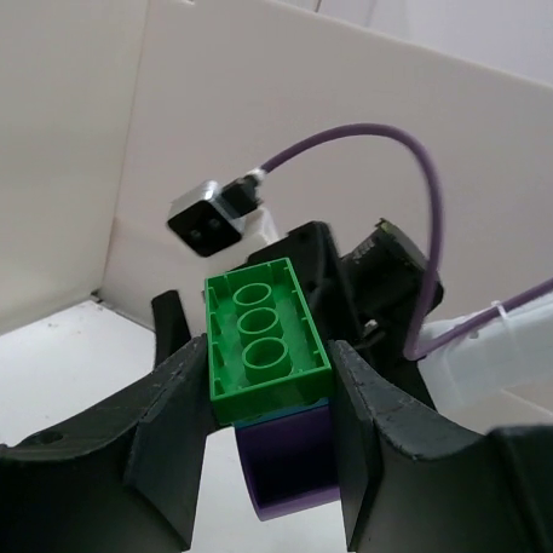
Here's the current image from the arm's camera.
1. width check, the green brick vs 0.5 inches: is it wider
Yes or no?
Yes.
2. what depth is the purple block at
5.9 inches, roughly.
